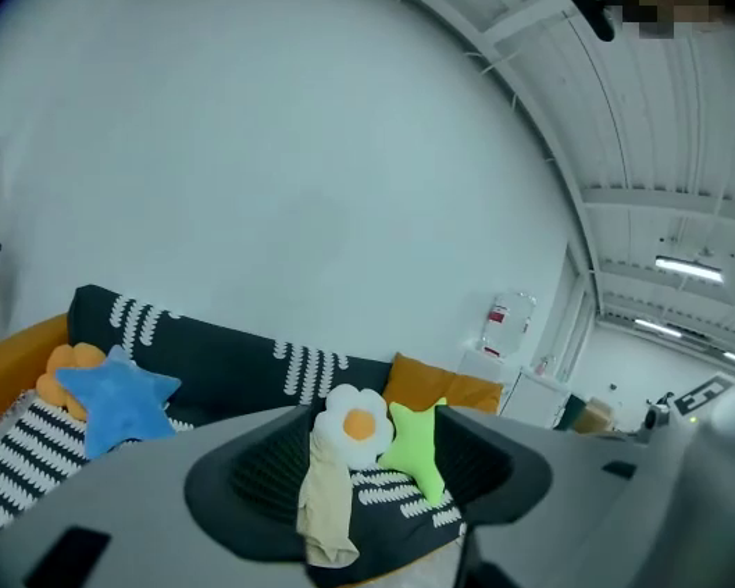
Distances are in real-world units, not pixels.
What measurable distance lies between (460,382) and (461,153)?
1.175 metres

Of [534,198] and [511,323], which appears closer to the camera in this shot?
[511,323]

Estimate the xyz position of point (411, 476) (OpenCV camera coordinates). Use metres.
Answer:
(0.149, 0.611, 0.554)

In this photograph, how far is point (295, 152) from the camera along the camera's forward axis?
668 mm

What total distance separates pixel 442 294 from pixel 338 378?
0.673 metres

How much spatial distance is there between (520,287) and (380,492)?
1.644 meters

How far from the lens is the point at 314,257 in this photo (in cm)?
76.7

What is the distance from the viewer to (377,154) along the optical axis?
0.799 meters

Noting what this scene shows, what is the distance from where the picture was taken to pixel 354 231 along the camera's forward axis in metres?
0.816

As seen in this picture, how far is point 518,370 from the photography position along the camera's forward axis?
1722mm

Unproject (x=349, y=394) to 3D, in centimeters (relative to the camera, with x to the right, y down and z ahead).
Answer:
(-7.1, 38.8, 75.9)

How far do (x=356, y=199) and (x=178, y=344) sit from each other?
0.821 metres

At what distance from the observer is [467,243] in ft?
3.587

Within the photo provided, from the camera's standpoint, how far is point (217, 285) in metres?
0.632

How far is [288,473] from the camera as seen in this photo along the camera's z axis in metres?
0.070

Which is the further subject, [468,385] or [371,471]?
[468,385]

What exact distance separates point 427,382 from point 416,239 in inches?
25.10

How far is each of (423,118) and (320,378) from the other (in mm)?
1278

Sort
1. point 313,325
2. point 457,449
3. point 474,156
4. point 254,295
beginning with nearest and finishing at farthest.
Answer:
point 457,449, point 254,295, point 313,325, point 474,156

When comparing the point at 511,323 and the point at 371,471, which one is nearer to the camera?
the point at 371,471

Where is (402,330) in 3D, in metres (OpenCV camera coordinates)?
(0.168, 0.174, 0.991)

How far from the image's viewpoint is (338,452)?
1.849 ft

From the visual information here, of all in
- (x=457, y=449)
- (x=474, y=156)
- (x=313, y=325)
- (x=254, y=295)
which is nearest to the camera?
(x=457, y=449)
